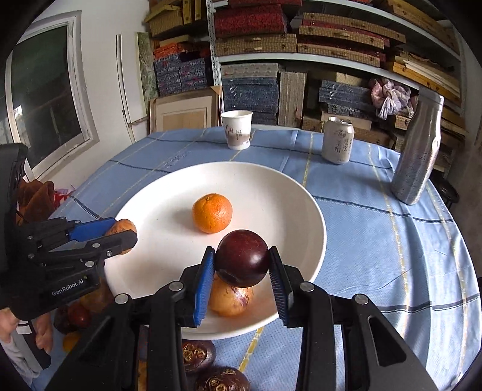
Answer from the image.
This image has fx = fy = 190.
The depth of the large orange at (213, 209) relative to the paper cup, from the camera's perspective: closer.
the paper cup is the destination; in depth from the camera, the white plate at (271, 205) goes farther
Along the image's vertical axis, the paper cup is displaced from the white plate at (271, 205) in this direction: up.
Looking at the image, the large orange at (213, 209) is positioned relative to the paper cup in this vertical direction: down.
